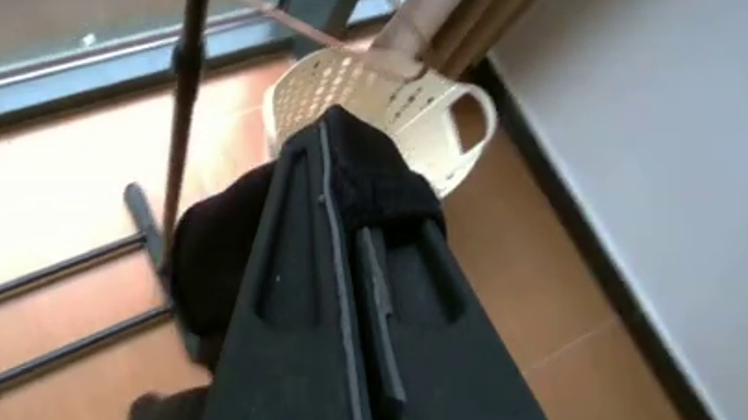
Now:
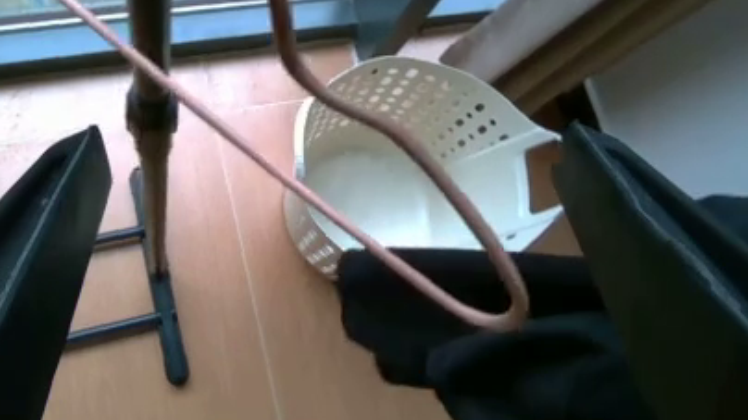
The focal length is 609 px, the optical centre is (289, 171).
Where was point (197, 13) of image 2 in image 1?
[159, 47]
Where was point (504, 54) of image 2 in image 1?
[417, 37]
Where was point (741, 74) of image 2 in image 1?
[599, 20]
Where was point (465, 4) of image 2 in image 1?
[376, 7]
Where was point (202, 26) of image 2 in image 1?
[160, 59]
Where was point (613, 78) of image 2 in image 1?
[507, 51]
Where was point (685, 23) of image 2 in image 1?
out of view
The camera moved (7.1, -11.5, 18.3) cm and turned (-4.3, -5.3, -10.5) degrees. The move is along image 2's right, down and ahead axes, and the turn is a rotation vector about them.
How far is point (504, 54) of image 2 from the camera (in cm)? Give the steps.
In image 1: (417, 37)
Lens distortion: small
Corrected for the turn = (417, 37) rotated by (4.3, 5.3, 10.5) degrees = (508, 16)
Disparity in y = 16 - 54 = -38 px
Pixels from centre = 16 - 171 = -155 px
Depth = (focal length × move down - pixels from centre × move ahead) / disparity = (609 × (-11.5) - (-155) × 18.3) / (-38) = (-7003.5 - (-2836.5)) / (-38) = -4167 / (-38) = 109.7 cm
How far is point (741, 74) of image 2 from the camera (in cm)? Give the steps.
In image 1: (599, 20)
Lens distortion: too large to triangulate
Depth ≈ 100.4 cm
